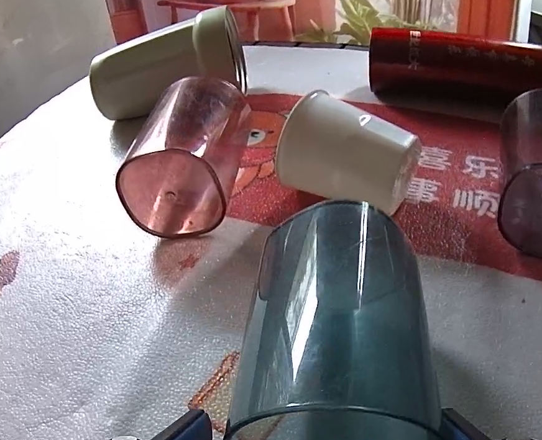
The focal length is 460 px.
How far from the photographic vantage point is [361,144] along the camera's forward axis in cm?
24.2

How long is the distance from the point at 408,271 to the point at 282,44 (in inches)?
19.02

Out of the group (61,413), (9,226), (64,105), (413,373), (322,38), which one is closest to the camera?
(413,373)

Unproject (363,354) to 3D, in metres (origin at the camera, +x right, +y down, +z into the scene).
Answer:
(0.023, 0.033, 0.111)

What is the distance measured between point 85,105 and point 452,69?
389 mm

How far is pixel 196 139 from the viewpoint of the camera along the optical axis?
0.246 metres

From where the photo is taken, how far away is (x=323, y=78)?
0.445m

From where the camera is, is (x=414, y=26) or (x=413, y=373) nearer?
(x=413, y=373)

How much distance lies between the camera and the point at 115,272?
0.261 metres

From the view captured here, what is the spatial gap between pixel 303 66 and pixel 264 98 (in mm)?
85

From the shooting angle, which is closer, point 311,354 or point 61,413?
point 311,354

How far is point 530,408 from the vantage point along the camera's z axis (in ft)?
0.523

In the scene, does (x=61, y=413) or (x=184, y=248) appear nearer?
(x=61, y=413)

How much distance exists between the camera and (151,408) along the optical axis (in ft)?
0.616

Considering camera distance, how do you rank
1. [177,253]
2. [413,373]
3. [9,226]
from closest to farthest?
[413,373]
[177,253]
[9,226]

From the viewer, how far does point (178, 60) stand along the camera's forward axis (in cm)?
37.9

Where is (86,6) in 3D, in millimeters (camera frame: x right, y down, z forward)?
(-692, -818, 1506)

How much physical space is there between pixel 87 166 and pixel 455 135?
298 millimetres

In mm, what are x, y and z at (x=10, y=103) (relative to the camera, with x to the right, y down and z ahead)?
(-1058, -517, 1642)

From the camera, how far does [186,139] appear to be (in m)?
0.244

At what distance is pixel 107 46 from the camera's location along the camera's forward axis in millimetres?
1621

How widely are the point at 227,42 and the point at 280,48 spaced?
0.190 metres

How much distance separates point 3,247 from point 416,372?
1.006ft
